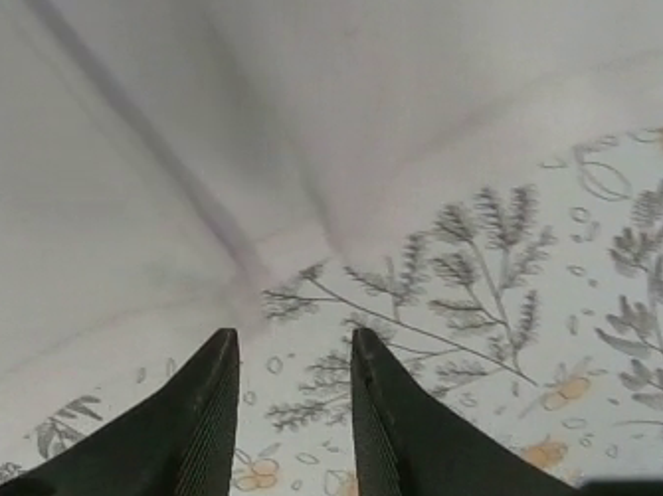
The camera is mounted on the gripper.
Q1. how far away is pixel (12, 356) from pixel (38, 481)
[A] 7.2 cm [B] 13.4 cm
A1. [B] 13.4 cm

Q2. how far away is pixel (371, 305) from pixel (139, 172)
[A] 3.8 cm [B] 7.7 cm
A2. [B] 7.7 cm

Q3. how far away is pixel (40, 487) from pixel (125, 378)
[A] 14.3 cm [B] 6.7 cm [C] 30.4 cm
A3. [A] 14.3 cm

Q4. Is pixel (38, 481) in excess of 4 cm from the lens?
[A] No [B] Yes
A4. [B] Yes

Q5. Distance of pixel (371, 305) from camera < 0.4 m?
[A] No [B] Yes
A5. [B] Yes

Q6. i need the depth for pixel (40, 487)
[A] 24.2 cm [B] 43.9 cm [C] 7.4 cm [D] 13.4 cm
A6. [C] 7.4 cm

